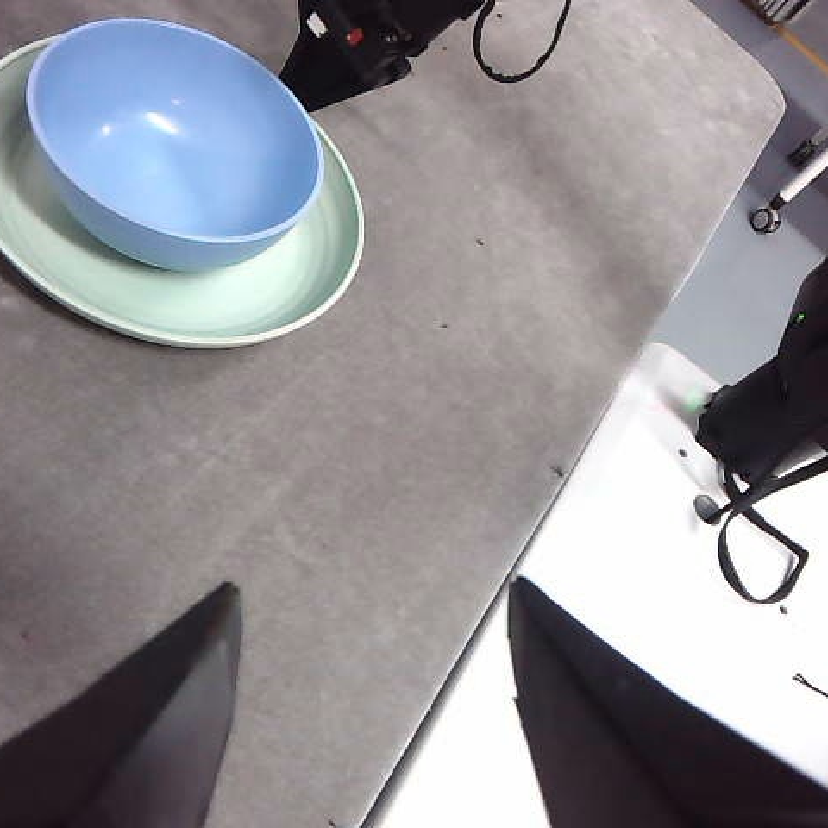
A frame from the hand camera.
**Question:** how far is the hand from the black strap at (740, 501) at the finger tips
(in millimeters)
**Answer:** 406 mm.

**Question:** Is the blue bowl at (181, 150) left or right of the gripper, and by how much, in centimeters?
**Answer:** 10.6 cm left.

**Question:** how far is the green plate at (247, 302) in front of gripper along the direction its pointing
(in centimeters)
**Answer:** 29.2 cm.

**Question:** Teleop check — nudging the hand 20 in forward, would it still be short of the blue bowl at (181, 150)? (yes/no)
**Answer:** No.

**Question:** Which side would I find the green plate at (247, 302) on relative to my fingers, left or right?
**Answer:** Left.

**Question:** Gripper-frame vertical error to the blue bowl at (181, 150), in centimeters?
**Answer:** 5.6 cm up.

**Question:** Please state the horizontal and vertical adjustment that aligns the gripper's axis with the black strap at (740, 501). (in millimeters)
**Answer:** 215 mm right and 140 mm down.

